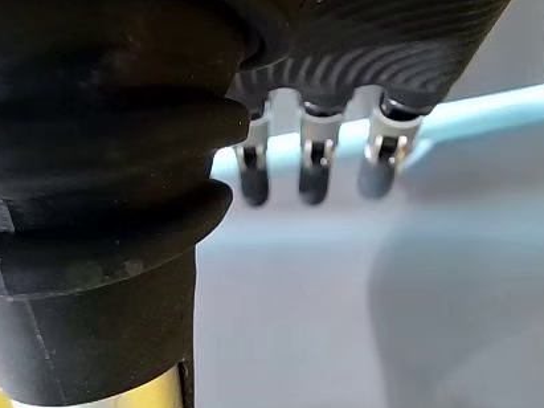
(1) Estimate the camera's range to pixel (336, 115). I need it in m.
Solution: 0.154 meters.
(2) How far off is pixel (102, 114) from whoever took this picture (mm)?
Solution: 52 millimeters.
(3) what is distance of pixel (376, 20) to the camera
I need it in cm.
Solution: 7.8 centimeters.
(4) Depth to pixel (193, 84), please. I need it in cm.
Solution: 6.2 centimeters.
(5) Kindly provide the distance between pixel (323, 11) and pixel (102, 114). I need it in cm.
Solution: 4.2 centimeters.
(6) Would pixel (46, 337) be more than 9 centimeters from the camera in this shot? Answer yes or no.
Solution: No.
